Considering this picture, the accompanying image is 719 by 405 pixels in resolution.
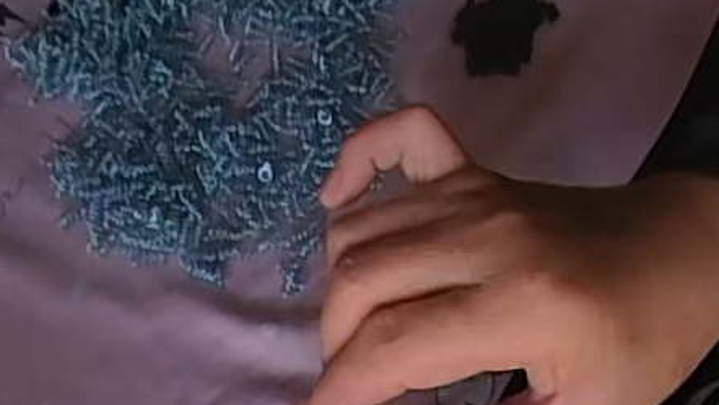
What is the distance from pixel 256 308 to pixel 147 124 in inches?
5.30

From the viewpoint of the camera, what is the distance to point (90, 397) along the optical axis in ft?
1.280

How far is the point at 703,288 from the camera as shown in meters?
0.281

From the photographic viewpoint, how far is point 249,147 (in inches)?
18.84

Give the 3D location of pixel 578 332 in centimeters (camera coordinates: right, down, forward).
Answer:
(6.0, 3.6, 25.4)

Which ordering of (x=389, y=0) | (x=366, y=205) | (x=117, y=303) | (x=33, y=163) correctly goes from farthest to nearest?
(x=389, y=0) > (x=33, y=163) > (x=117, y=303) > (x=366, y=205)

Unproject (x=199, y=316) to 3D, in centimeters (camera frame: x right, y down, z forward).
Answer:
(-7.4, 5.3, 41.6)

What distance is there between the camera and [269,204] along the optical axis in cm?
45.6

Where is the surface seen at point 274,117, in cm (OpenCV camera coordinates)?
(-4.7, -4.6, 49.7)

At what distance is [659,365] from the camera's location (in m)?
0.270

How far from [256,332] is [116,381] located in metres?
0.066

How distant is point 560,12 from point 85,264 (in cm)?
31.2

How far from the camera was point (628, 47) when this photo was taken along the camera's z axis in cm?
54.6

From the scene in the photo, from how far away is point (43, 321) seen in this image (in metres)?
0.417

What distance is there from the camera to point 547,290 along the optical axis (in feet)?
0.819

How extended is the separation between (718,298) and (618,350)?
4.4cm

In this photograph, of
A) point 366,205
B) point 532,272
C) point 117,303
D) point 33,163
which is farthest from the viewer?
point 33,163

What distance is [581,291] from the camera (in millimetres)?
253

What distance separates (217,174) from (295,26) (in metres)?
0.122

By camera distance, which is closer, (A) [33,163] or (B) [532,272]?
(B) [532,272]

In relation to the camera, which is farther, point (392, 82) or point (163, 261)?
point (392, 82)

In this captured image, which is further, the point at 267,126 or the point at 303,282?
the point at 267,126

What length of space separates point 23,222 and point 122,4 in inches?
5.89
